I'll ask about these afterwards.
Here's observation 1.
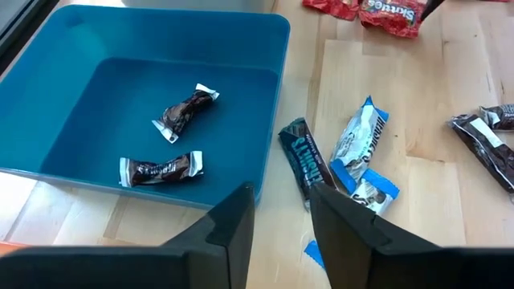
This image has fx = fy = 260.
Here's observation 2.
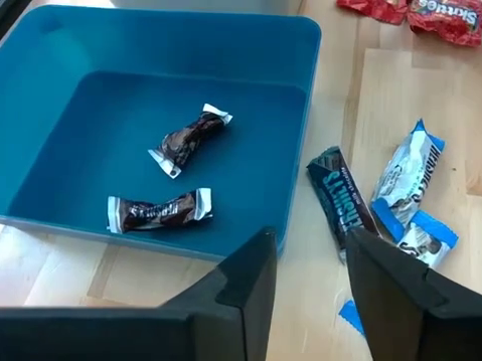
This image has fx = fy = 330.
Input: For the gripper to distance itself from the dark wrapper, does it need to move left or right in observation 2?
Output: Right.
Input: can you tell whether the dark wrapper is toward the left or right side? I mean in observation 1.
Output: Left.
